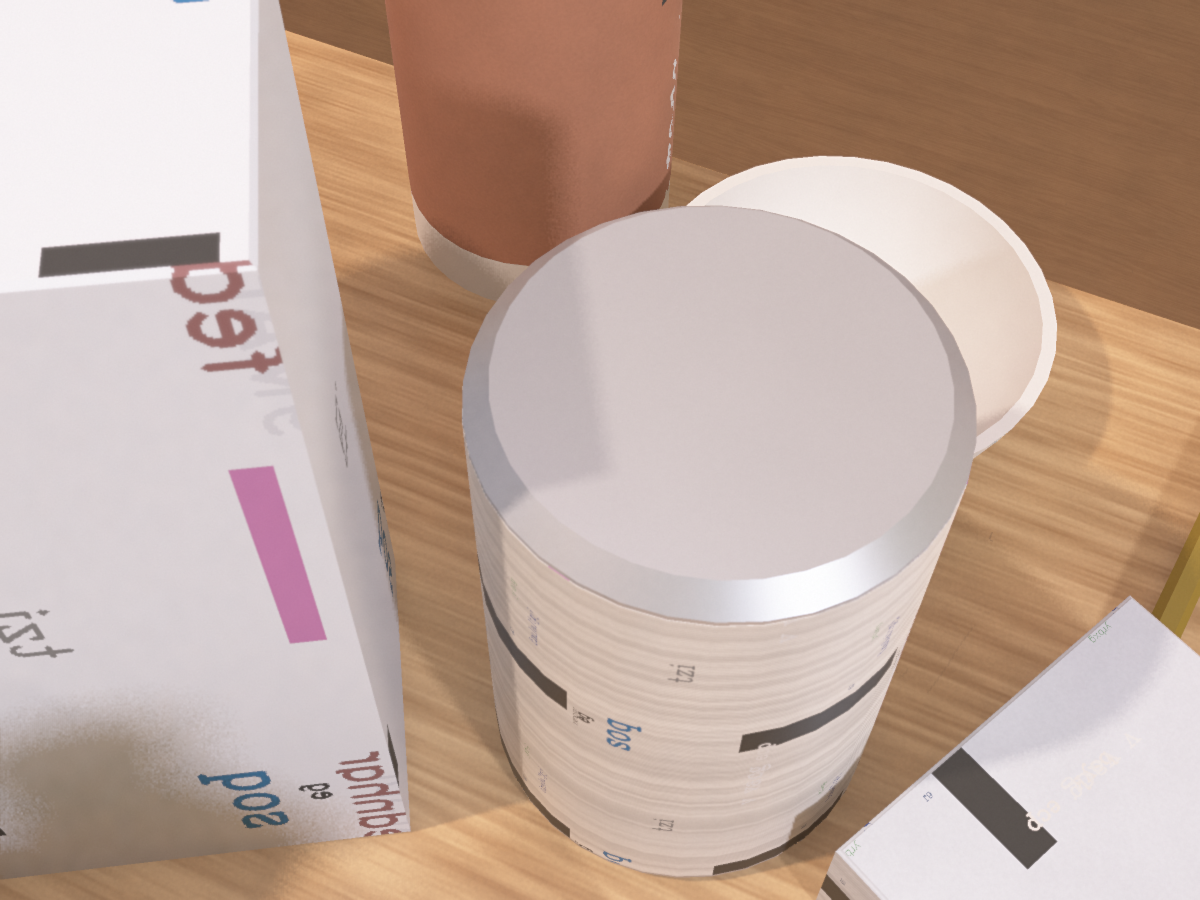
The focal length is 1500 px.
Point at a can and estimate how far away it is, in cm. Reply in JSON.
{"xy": [705, 523], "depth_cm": 20.0}
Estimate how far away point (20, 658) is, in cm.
21.3
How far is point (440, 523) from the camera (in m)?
0.328
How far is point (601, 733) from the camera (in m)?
0.235
